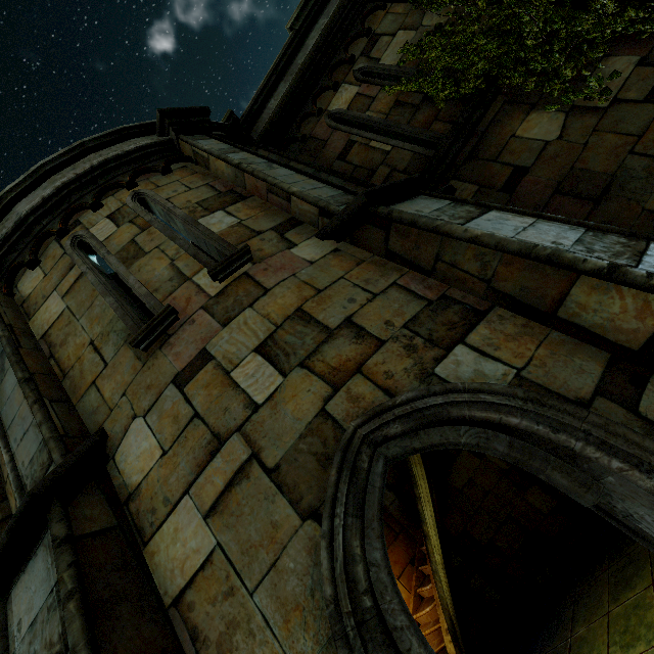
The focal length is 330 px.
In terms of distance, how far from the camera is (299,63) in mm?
6742

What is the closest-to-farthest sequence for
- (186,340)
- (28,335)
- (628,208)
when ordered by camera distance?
(186,340) → (628,208) → (28,335)

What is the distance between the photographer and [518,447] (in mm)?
2152

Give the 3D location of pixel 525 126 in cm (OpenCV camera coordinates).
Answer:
(268, -271, 441)

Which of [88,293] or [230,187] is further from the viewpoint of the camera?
[230,187]

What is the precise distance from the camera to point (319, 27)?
6.72m

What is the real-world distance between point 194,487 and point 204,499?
0.44ft

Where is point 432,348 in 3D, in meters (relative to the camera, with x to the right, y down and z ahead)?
(0.82, 0.17, 2.53)

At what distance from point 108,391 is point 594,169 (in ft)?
19.4

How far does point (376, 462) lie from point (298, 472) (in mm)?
531

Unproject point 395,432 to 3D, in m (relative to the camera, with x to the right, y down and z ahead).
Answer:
(0.45, 0.69, 2.14)

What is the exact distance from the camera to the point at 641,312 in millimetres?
2104

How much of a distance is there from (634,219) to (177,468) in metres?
5.12

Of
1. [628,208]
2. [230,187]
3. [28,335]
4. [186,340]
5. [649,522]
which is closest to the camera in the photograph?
[649,522]

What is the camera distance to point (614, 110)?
3902 mm

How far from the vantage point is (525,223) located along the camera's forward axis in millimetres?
2799

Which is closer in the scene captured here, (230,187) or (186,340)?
(186,340)

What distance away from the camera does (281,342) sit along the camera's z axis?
2.82 metres

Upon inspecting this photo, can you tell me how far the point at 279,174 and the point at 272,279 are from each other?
76.3 inches

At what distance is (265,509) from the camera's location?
2150 mm

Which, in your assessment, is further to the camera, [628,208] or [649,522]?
[628,208]

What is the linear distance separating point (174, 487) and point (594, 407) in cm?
299

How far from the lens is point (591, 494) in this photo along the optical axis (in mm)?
1952
